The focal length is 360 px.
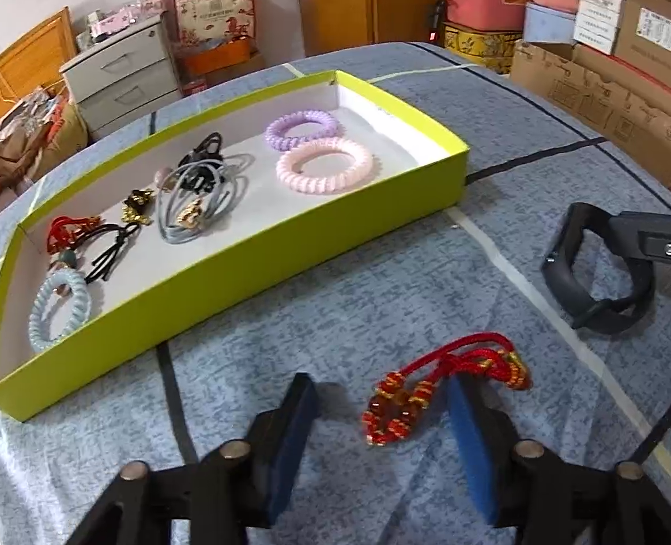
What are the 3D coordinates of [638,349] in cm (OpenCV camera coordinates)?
(13.0, 3.3, 11.0)

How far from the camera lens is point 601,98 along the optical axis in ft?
1.44

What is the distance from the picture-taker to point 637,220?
11.0cm

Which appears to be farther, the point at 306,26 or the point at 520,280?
the point at 306,26

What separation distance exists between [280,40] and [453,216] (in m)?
1.76

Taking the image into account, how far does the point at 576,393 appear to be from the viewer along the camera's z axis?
106mm

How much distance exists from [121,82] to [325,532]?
137.6 cm

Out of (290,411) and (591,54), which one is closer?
(290,411)

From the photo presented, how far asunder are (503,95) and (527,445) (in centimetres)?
29.6

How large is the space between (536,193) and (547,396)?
0.12 meters

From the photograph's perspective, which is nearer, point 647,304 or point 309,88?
point 647,304

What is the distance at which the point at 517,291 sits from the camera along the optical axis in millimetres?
139

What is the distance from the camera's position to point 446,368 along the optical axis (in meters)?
0.12

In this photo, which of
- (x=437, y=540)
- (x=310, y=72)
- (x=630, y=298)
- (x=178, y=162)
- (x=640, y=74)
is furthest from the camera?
(x=640, y=74)

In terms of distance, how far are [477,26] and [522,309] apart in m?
1.02

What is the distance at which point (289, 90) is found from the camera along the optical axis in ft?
0.78

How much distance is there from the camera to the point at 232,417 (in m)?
0.12

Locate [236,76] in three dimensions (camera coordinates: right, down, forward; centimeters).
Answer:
(-45.9, -85.7, 135.1)

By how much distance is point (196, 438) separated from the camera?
0.379 ft

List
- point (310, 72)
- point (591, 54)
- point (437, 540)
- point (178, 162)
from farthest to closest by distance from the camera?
point (591, 54) → point (310, 72) → point (178, 162) → point (437, 540)

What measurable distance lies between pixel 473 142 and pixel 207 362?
20.5 cm

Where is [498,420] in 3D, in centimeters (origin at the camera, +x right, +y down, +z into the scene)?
(4.2, 3.9, 8.0)

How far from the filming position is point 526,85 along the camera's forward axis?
0.57 metres
